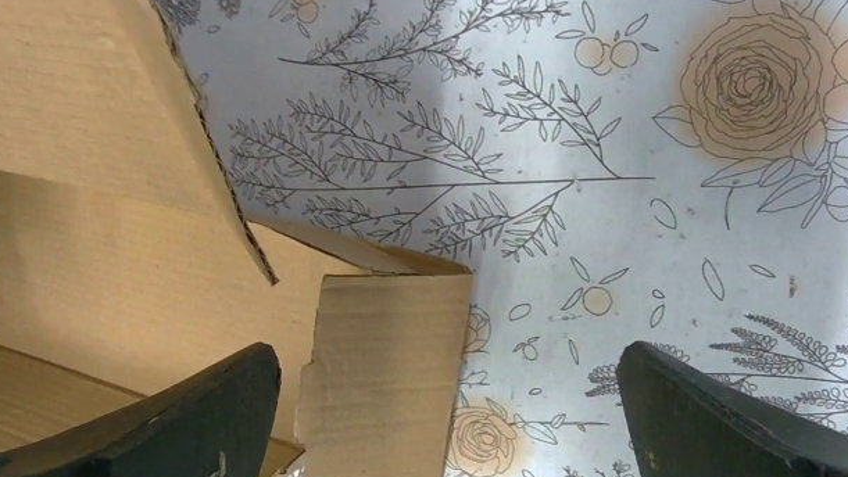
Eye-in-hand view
[request] For the shortest reach from an image edge to the floral-patterned table cover at <697, 131>, should the arm enter from the right or left edge?
[reply] Right.
[request] Suppose a camera move to centre the floral-patterned table cover at <697, 131> is too large. Which side of centre will the floral-patterned table cover at <697, 131> end up on, left or right?
[reply] Left.
